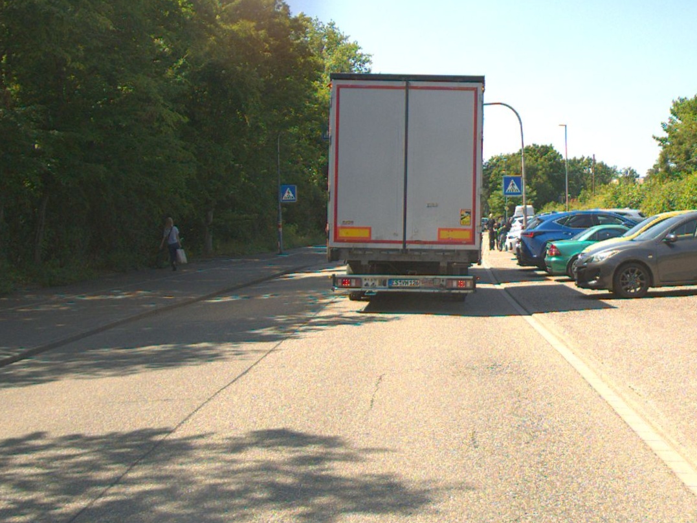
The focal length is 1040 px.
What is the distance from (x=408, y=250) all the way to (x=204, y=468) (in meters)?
10.1

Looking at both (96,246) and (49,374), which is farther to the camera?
(96,246)

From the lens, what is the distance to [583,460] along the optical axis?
22.0 feet

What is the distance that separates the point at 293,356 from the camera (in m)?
12.6

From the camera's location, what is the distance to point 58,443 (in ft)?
26.9

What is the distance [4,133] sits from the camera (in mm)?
23853

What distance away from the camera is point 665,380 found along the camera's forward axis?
9534 mm

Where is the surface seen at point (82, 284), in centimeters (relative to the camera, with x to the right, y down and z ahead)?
(-695, 55, 2837)

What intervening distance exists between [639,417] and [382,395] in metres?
2.42

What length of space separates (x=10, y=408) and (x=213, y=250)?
38608 millimetres

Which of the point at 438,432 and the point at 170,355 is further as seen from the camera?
the point at 170,355

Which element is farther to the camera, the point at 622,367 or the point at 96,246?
the point at 96,246

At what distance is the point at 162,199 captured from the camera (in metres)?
32.8

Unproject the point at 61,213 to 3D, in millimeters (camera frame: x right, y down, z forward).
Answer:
(-7995, -1294, 30208)

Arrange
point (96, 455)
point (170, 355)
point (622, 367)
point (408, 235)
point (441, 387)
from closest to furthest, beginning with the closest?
point (96, 455)
point (441, 387)
point (622, 367)
point (170, 355)
point (408, 235)

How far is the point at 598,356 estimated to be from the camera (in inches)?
450

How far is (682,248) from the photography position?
1844cm

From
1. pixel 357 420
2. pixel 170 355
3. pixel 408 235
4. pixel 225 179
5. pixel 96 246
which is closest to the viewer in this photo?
pixel 357 420

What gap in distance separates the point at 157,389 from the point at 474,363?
3.36m

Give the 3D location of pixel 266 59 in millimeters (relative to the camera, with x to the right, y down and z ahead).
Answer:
(-3297, -7784, 42581)

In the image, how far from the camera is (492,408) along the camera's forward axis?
862 cm

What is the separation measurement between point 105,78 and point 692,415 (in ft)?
78.4

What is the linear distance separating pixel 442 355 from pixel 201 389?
9.89 ft
